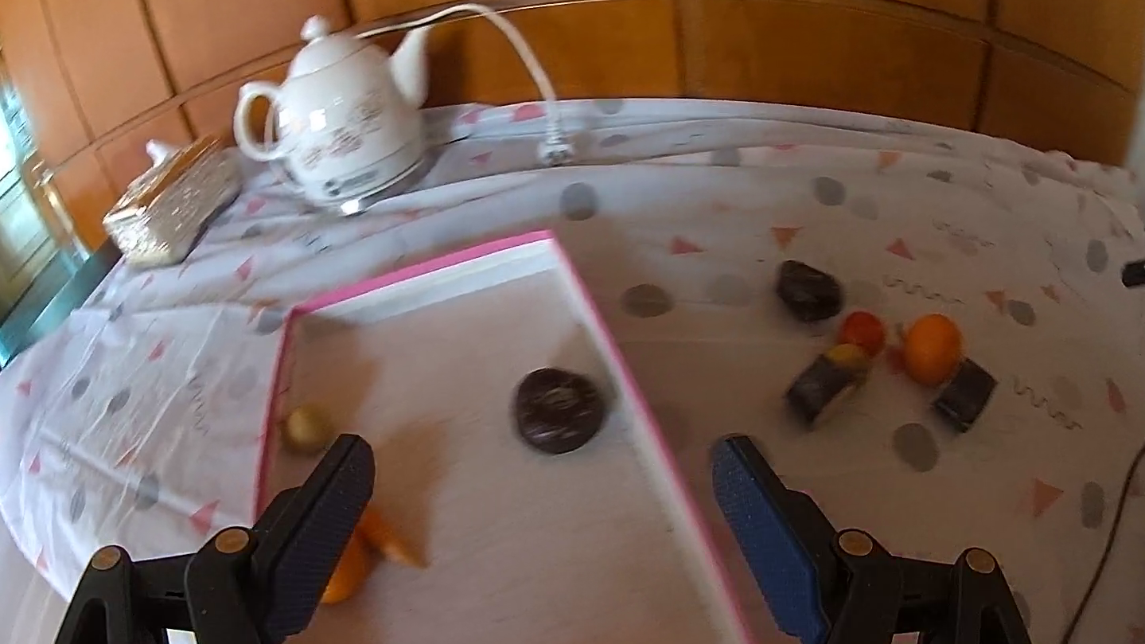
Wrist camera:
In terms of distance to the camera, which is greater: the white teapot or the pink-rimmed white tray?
Farther: the white teapot
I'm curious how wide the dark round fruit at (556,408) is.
About 1.7 inches.
